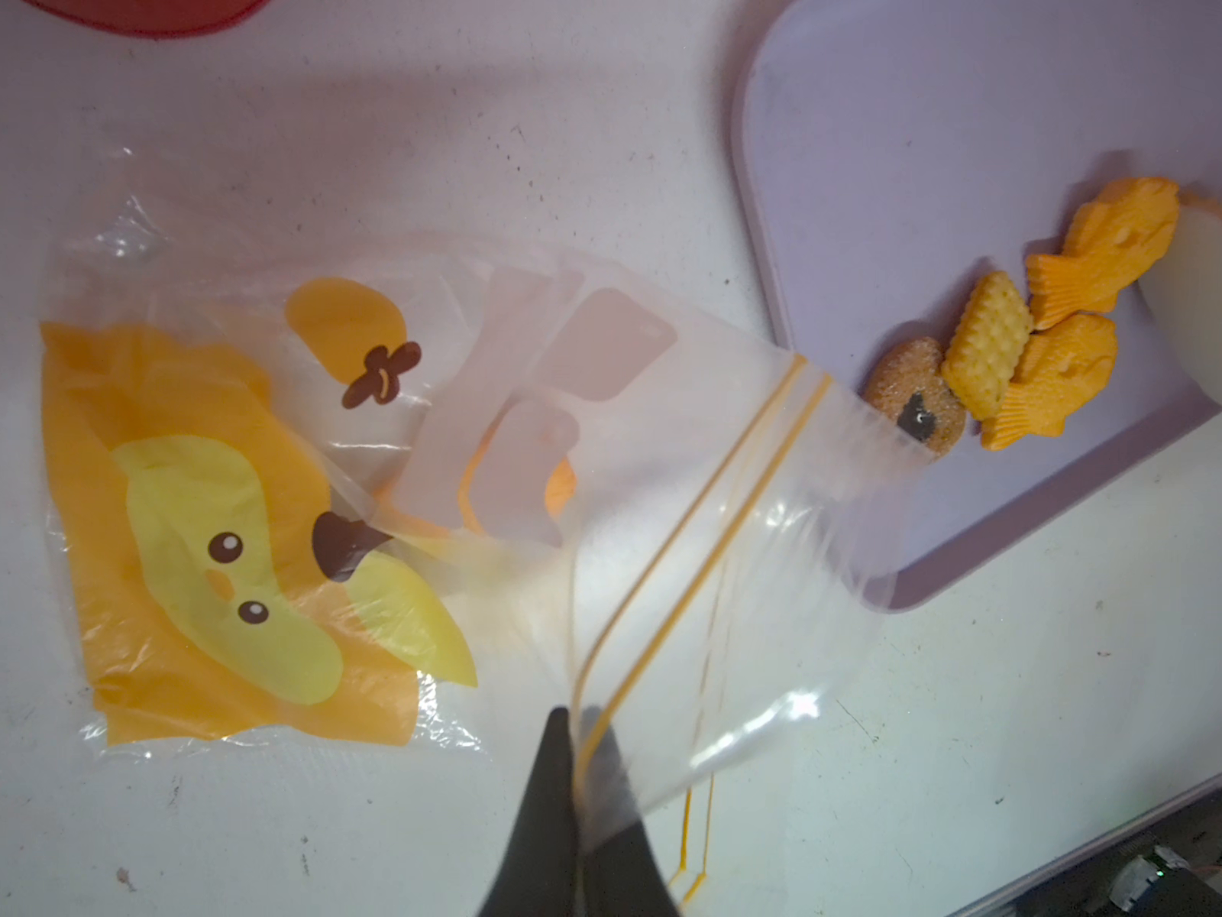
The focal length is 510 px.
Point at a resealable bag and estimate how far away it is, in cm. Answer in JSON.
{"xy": [280, 509], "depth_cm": 13.9}
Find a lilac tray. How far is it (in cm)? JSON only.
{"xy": [908, 159], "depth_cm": 18.8}
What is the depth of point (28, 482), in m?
0.140
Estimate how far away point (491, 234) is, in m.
0.156
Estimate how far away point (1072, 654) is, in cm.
29.3
